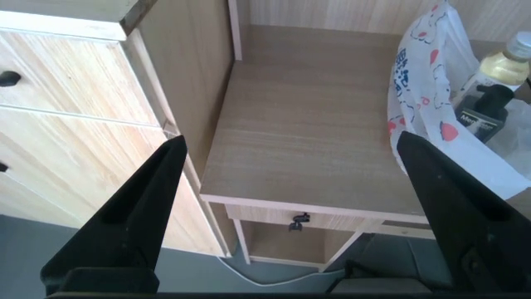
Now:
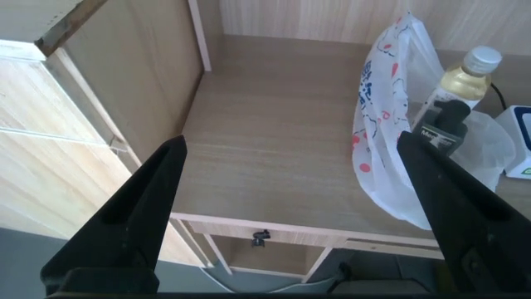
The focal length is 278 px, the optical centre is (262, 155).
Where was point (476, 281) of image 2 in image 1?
on the gripper
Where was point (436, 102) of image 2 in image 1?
[478, 87]
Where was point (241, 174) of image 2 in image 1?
[281, 159]
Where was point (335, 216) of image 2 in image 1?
[375, 199]
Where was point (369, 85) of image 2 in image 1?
[406, 72]
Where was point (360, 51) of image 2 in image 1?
[387, 41]
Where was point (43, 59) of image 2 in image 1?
[123, 39]
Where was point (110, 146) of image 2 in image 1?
[163, 129]
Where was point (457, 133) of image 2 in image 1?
[498, 117]
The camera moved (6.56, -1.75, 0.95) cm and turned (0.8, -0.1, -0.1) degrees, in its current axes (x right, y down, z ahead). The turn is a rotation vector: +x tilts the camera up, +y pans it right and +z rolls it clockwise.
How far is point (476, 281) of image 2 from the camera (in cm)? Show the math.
Same point in image 1: it moves with the camera, so can't triangulate
Estimated depth ≈ 8.2 cm
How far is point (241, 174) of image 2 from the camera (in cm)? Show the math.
Same point in image 1: (281, 159)
Lens distortion: small
Without the rotation = (281, 159) rotated by (-0.8, 0.1, 0.1) degrees = (281, 163)
Parallax in x = 281 - 241 = 40 px
Pixels from centre = 281 - 262 = 19 px
Depth = (focal length · move right - pixels from centre · move ahead) / parallax = (278 · 6.56 - 19 · 0.95) / 40 = (1823.68 - 18.05) / 40 = 1805.63 / 40 = 45.1 cm
